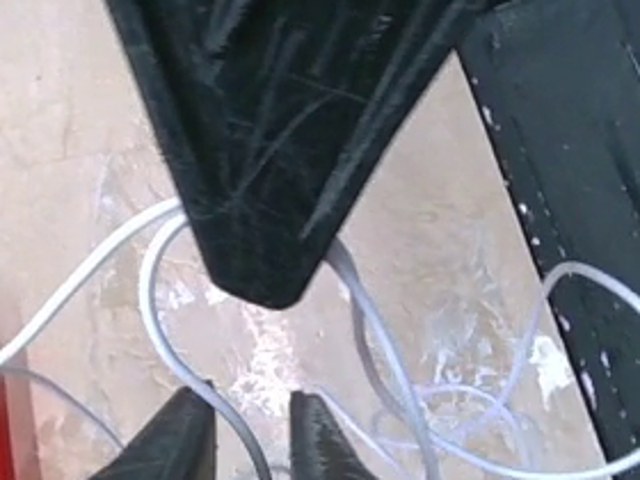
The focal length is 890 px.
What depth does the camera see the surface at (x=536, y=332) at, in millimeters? 334 millimeters
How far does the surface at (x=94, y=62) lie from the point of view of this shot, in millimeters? 412 millimeters
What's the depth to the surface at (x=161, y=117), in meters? 0.106 meters
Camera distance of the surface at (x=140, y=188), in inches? 15.2 inches
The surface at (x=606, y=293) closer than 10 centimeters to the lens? no
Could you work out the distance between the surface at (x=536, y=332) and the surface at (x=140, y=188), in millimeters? 176 millimeters
